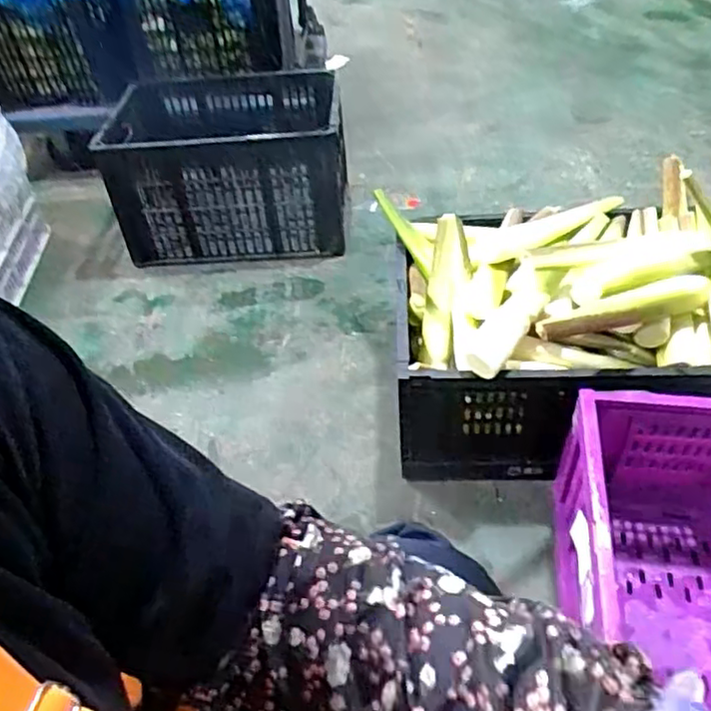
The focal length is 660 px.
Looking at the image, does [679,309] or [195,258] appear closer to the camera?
[679,309]

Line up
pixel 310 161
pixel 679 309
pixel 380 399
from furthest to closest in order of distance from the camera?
1. pixel 310 161
2. pixel 380 399
3. pixel 679 309

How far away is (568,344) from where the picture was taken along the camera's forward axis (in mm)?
891

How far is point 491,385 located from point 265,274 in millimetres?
755

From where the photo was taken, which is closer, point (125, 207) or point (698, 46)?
point (125, 207)

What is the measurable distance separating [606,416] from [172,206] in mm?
1027

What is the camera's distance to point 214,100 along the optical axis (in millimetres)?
1661

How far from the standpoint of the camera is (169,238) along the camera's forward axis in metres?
1.462

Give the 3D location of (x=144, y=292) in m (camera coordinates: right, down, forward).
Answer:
(-0.464, -0.139, 1.442)

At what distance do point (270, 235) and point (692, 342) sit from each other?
93.7cm

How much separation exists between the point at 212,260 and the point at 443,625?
129.5cm

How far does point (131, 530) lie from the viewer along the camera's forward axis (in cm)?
28.0

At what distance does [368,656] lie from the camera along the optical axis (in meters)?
0.299

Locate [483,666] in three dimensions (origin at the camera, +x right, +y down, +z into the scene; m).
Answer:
(0.051, 0.124, 0.261)

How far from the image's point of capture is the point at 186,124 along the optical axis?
1.700 metres

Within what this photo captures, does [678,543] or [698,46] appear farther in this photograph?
[698,46]

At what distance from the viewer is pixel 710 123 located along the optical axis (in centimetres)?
172.0

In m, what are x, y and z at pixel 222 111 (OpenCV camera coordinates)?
(-0.341, -0.624, 1.677)

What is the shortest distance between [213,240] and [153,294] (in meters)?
0.185

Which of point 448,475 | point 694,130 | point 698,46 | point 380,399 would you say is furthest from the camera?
point 698,46

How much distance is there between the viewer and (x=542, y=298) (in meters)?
0.886

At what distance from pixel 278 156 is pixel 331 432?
24.76 inches

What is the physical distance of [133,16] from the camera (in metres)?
1.653
